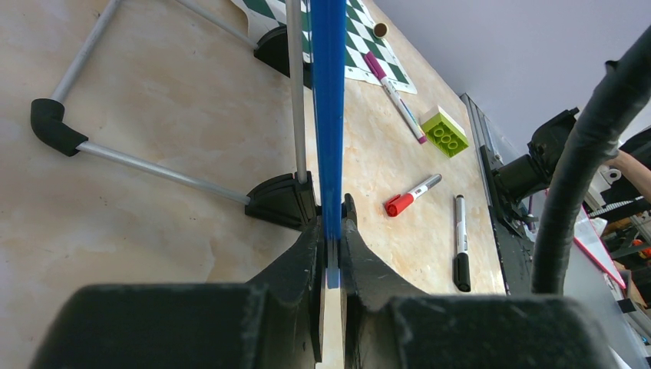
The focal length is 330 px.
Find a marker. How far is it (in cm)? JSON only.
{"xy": [369, 58], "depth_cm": 44.6}
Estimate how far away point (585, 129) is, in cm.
7.3
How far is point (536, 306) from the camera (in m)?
0.03
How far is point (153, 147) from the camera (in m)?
0.17
